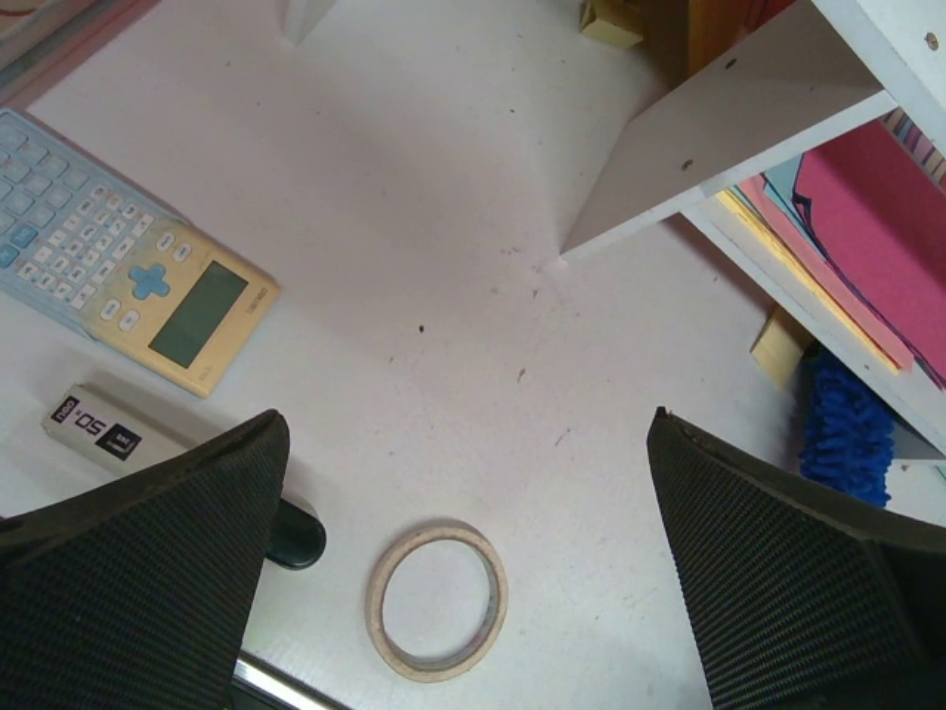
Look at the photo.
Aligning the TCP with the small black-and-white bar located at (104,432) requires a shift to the left.
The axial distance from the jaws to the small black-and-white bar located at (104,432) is 6.5 centimetres.
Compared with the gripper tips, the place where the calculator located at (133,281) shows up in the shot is higher.
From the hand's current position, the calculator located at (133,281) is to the left.
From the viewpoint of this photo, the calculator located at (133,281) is 30.8 centimetres away.
